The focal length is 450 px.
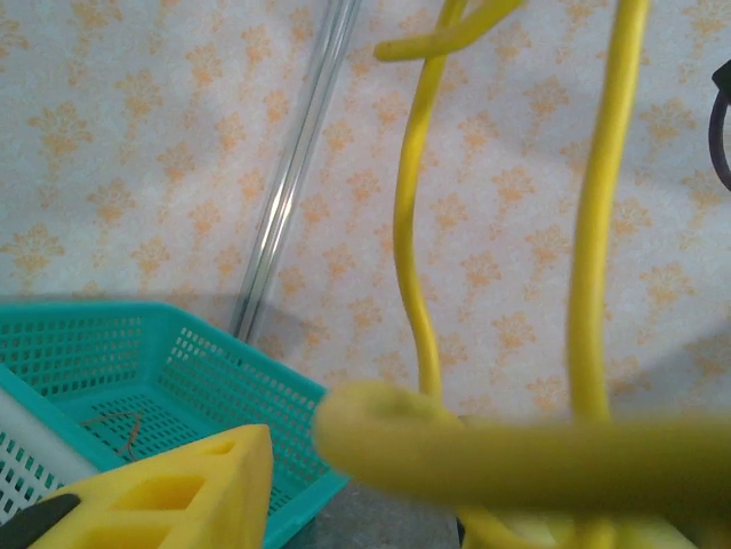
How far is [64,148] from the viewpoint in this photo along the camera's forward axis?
0.442 m

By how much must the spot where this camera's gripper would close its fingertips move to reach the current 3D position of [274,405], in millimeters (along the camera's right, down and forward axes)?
(-97, 112, 413)

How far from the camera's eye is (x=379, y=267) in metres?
0.691

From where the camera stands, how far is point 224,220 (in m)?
0.671

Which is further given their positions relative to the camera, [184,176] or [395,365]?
[395,365]

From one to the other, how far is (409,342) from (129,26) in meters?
0.516

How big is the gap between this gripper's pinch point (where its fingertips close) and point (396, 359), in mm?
594

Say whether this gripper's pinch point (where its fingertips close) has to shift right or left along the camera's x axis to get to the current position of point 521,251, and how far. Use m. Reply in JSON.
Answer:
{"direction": "right", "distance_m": 0.216}

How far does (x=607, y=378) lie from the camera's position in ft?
1.837

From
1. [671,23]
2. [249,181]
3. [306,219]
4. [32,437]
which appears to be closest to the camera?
[32,437]

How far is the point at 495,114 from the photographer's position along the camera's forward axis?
619 mm

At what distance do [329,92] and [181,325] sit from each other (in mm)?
426

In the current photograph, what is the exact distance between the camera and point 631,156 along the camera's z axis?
0.550 meters

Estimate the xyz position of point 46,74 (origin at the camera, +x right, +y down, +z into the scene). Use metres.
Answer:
(-0.287, -0.183, 0.407)

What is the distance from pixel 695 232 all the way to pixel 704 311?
0.093 metres

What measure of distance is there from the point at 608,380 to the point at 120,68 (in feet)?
2.183

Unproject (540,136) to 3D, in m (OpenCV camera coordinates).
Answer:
(0.241, -0.185, 0.595)

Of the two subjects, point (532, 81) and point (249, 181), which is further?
point (249, 181)

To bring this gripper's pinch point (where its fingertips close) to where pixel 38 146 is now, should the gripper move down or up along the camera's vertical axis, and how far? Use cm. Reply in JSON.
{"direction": "up", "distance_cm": 15.7}

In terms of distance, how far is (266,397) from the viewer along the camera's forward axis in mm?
512

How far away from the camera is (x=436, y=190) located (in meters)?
0.654

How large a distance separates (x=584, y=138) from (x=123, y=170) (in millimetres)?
563

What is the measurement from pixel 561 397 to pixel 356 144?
0.468 metres

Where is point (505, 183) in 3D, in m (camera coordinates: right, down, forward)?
(0.199, -0.126, 0.613)

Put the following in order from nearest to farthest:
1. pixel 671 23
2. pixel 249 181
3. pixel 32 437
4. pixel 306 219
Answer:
1. pixel 32 437
2. pixel 671 23
3. pixel 249 181
4. pixel 306 219

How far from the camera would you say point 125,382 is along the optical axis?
0.544m

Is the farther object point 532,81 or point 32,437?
point 532,81
